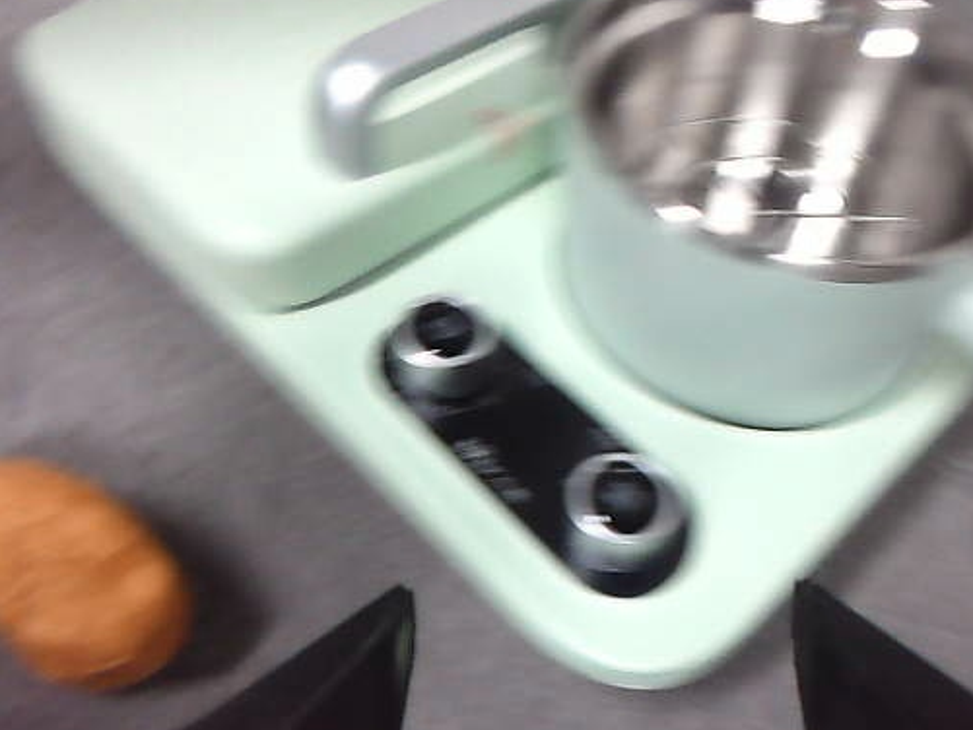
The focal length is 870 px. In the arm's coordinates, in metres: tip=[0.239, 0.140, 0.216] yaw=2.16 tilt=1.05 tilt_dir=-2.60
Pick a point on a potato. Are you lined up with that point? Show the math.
Potato: pixel (74, 581)
Going straight down, the gripper lands: below the image
Error right in the image ≈ -0.148 m
Error up in the image ≈ 0.070 m
Image right, in the arm's axes = (cos(yaw), sin(yaw)) = (cos(2.16), sin(2.16)) = (-0.556, 0.831)
Image up, in the arm's axes = (-sin(yaw), cos(yaw)) = (-0.831, -0.556)
Move = error right · image right + error up · image up = -0.148 · (-0.556, 0.831) + 0.070 · (-0.831, -0.556) = (0.024, -0.162) m
Target = tip + move = (0.239, 0.140) + (0.024, -0.162) = (0.263, -0.022) m
Length of the move = √(0.024² + (-0.162)²) = 0.164 m
Lined up (within 0.02 m)? 0.164 ≥ 0.02, so no
